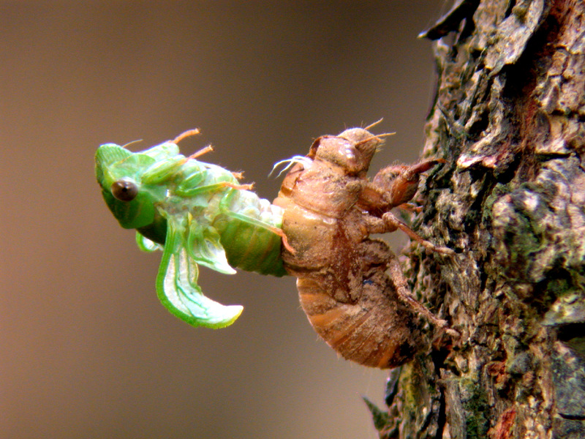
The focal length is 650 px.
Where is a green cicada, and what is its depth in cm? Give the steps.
Position in the image: (191, 223)
Edges: (106, 144), (283, 274)
Size in pixels = sqrt((283 - 106)^2 + (274 - 144)^2) = 220 px
True size: about 2.6 cm
Distance = focal length * true size / size in pixels = 650 * 2.6 / 220 = 7.7 cm
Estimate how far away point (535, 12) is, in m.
0.064
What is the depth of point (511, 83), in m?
0.067
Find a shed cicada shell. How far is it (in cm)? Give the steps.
Position in the image: (346, 249)
Edges: (330, 137), (376, 365)
Size in pixels = sqrt((376 - 330)^2 + (365 - 137)^2) = 233 px
True size: about 2.8 cm
Distance = focal length * true size / size in pixels = 650 * 2.8 / 233 = 7.8 cm
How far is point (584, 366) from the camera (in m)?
0.056
